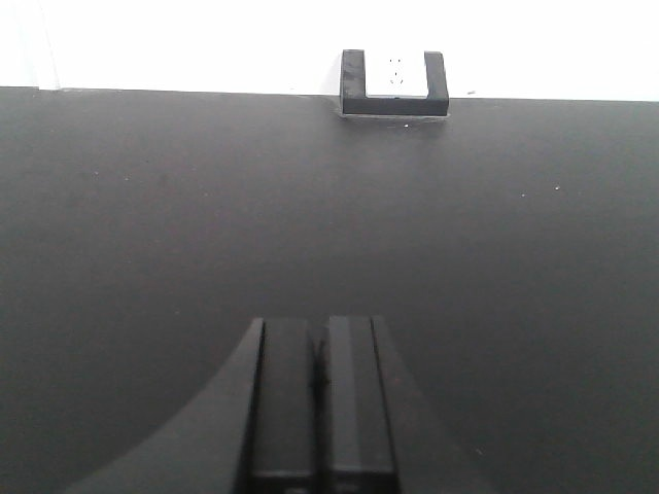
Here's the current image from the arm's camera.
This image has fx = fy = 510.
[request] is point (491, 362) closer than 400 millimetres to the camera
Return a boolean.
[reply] True
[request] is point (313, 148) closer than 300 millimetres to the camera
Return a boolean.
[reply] False
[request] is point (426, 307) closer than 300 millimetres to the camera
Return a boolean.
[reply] False
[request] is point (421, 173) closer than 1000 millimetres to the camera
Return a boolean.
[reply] True
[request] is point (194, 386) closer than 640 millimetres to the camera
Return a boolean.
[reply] True
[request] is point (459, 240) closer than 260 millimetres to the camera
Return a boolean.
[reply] False
